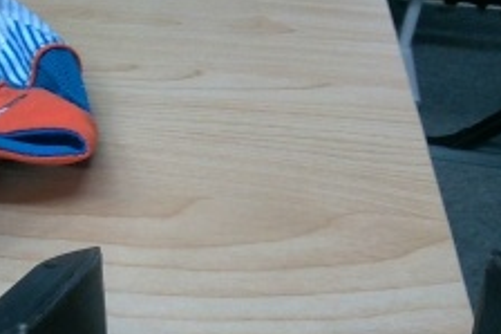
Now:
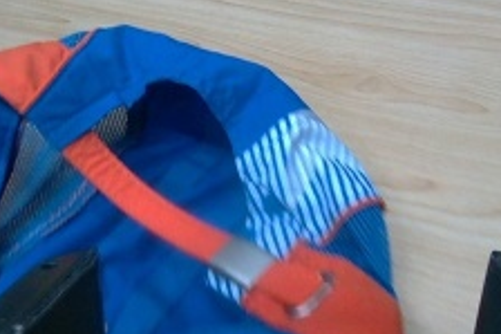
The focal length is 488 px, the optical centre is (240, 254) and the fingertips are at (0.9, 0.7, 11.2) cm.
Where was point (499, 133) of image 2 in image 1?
[189, 34]
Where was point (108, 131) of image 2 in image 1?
out of view
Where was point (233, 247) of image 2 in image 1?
out of view
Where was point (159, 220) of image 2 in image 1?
out of view
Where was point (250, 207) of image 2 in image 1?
out of view
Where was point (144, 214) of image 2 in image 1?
out of view
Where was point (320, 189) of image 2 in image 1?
[15, 43]
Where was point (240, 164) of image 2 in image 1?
out of view
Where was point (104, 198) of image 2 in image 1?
out of view
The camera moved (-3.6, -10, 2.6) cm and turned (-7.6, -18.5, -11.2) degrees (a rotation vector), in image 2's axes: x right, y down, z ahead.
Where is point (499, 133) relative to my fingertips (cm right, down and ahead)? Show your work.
Match in image 1: (189, 34)
Lens distortion: small
Corrected for the turn = (189, 34) rotated by (7.6, 18.5, 11.2) degrees = (406, -49)
Disparity in y = -49 − 133 = -182 px
Pixels from centre = -49 − 254 = -303 px
Depth = (focal length × move down − pixels from centre × move ahead) ÷ disparity = (488 × (-10) − (-303) × 2.6) ÷ (-182) = (-4880 − (-787.8)) ÷ (-182) = -4092.2 ÷ (-182) = 22.5 cm
Right of the camera ≈ 12.1 cm
Down from the camera ≈ -5.6 cm
From the fingertips = (right, down, depth) − fingertips = (12.1, -5.6, 22.5) − (0.9, 0.7, 11.2) = (11.2, -6.3, 11.3) cm
Would the fingertips close on that exact spot? no
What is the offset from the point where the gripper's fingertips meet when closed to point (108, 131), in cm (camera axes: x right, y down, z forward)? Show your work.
Match in image 1: out of view, so can't triangulate
Estimated depth ≈ 21.0 cm
Right of the camera = (x − centre x) × depth ÷ focal length = (108 − 240) × 21.0 ÷ 488 = -5.7 cm
Down from the camera = (y − centre y) × depth ÷ focal length = (131 − 254) × 21.0 ÷ 488 = -5.3 cm
From the fingertips = (right, down, depth) − fingertips = (-5.7, -5.3, 21.0) − (0.9, 0.7, 11.2) = (-6.6, -6.0, 9.8) cm
Would the fingertips close on that exact spot? no
